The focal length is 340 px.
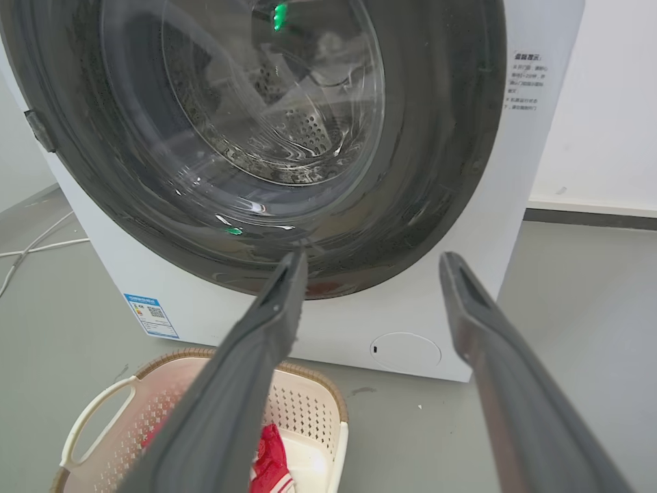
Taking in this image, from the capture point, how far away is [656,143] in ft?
2.430

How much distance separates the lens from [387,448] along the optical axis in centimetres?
50.6

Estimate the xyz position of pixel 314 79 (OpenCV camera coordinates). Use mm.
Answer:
(-16, -186, 376)

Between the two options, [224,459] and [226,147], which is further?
[226,147]

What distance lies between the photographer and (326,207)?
0.403 m

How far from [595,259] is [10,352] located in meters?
1.365

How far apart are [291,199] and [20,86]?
0.319m

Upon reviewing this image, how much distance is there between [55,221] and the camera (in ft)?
3.936

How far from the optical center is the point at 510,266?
803mm

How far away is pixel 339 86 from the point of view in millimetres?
368

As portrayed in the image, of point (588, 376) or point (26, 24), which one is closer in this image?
point (26, 24)

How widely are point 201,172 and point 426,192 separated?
29.7 centimetres

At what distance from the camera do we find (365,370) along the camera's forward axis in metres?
0.615

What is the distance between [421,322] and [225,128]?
0.379 meters

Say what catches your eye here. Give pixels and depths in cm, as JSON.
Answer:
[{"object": "laundry basket", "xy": [305, 403], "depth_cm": 48.6}]

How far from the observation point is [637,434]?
0.462 meters

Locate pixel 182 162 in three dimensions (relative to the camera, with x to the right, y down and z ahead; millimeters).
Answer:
(-185, -107, 450)
